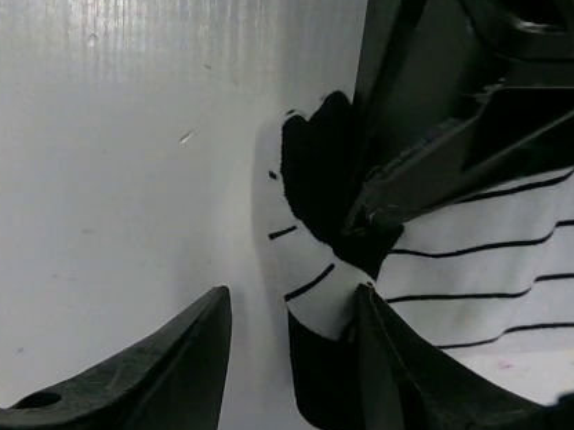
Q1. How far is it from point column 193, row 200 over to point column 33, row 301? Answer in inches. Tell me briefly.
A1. Around 2.2 inches, point to point.

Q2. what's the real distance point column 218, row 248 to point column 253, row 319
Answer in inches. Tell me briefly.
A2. 1.0 inches or so.

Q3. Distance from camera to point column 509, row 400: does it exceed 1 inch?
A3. yes

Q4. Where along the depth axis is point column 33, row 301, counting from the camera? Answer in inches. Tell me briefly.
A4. Close to 6.3 inches.

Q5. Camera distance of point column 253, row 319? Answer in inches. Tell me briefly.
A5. Estimated at 6.5 inches.

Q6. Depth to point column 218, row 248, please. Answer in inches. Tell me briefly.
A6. Somewhere near 6.3 inches.

